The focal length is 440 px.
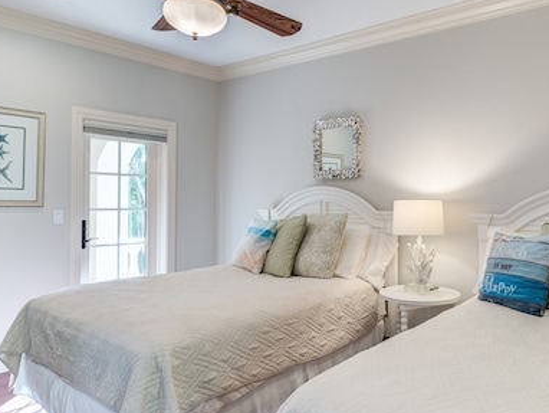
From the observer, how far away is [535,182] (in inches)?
104

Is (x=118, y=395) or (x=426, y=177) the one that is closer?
(x=118, y=395)

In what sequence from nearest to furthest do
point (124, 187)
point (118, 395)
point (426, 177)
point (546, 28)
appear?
1. point (118, 395)
2. point (546, 28)
3. point (426, 177)
4. point (124, 187)

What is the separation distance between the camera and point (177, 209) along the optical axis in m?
4.63

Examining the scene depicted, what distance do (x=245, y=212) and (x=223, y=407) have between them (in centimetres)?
255

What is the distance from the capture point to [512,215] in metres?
2.66

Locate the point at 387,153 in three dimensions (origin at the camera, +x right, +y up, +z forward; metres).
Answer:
(0.91, 0.43, 3.46)

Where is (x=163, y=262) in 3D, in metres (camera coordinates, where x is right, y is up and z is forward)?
(-1.04, -0.54, 4.56)

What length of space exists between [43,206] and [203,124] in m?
1.68

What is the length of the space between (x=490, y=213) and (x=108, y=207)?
10.8ft

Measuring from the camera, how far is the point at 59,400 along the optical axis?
8.43 ft

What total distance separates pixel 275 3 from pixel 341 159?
4.35 feet

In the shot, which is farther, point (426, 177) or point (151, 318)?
point (426, 177)

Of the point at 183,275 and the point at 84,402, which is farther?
the point at 183,275

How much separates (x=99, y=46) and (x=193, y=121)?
105 cm

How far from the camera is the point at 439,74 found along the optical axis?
10.3 feet

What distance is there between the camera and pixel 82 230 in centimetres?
406

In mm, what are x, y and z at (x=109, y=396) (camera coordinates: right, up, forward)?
(-704, -837, 2116)

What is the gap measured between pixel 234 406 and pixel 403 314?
119 centimetres

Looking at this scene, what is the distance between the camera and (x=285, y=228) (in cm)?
343

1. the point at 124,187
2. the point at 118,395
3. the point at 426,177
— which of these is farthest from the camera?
the point at 124,187

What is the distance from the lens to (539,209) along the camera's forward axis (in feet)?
8.35

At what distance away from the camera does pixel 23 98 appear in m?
3.75
